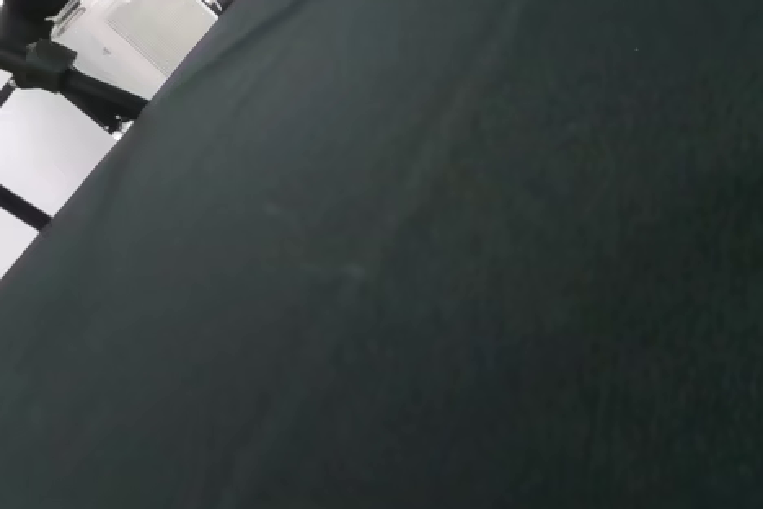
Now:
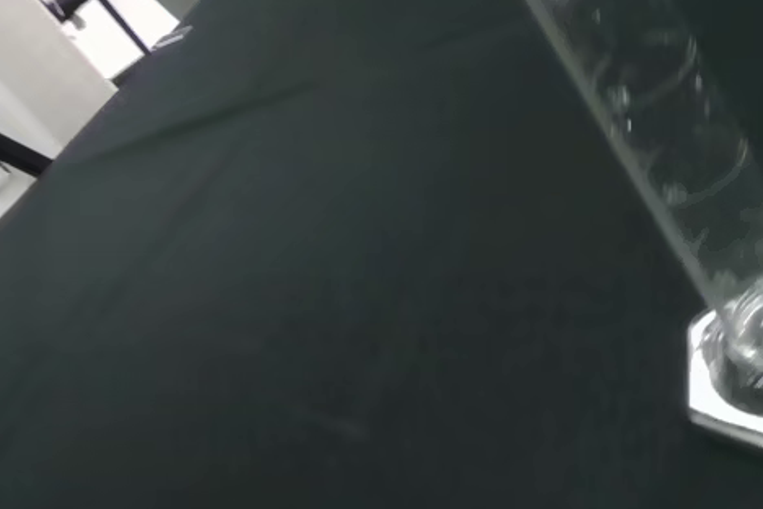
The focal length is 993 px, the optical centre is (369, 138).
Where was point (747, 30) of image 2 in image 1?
out of view
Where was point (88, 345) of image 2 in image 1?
[141, 247]
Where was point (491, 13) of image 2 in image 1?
out of view
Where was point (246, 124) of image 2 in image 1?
[317, 5]
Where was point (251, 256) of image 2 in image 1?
[300, 121]
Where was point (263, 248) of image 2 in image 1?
[311, 109]
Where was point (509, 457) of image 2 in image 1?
[550, 249]
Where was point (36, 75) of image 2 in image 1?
hidden
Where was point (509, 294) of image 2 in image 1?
[567, 66]
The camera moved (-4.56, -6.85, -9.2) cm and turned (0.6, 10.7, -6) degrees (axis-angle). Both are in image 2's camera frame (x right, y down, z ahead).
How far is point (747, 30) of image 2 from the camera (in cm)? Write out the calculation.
Match in image 1: out of view, so can't triangulate
Depth by eye ≈ 39.8 cm
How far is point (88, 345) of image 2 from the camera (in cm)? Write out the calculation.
Match in image 1: (141, 247)
Lens distortion: small
Corrected for the turn = (141, 247) rotated by (-0.6, -10.7, 6) degrees = (-77, 229)
Parallax in x = -77 - 88 = -165 px
Pixels from centre = -77 - 369 = -446 px
Depth = (focal length · move right - pixels from centre · move ahead) / parallax = (993 · (-4.56) - (-446) · (-9.2)) / (-165) = (-4528.08 - 4103.2) / (-165) = -8631.28 / (-165) = 52.3 cm
